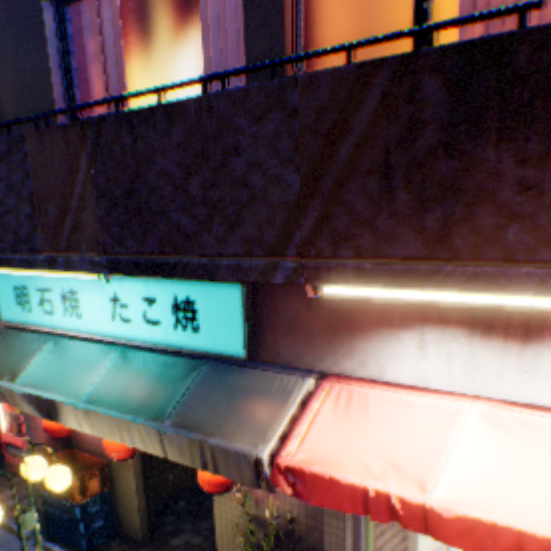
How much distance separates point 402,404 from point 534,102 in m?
2.43

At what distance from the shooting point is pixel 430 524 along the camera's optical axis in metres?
4.21

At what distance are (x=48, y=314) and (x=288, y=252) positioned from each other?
15.1 feet

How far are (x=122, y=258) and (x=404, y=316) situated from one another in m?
2.29

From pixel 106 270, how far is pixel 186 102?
62.9 inches

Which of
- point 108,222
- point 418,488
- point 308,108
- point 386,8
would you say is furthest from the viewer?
point 386,8

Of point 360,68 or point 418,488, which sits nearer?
point 360,68

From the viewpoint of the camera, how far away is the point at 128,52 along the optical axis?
7.41 metres

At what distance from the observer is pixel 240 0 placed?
6.31 m

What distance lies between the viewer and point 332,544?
609 centimetres

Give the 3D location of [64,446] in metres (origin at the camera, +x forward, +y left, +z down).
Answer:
(9.17, 3.23, 2.61)

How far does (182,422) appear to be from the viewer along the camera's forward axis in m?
5.76

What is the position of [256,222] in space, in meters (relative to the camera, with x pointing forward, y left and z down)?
(4.38, 0.15, -0.31)

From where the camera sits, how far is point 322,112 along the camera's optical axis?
4.00 m

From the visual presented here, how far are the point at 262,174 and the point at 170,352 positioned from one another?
118 inches

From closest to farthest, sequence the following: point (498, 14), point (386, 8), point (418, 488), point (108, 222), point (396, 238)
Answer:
point (498, 14) < point (396, 238) < point (418, 488) < point (108, 222) < point (386, 8)

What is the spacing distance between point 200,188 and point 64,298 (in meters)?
3.61

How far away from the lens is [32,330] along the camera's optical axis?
8194 millimetres

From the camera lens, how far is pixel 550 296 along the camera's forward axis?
11.1 feet

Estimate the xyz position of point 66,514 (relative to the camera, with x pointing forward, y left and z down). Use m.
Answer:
(8.33, 2.96, 3.38)

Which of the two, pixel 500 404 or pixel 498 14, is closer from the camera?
pixel 498 14

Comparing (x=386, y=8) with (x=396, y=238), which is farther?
(x=386, y=8)

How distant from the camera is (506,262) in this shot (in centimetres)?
347
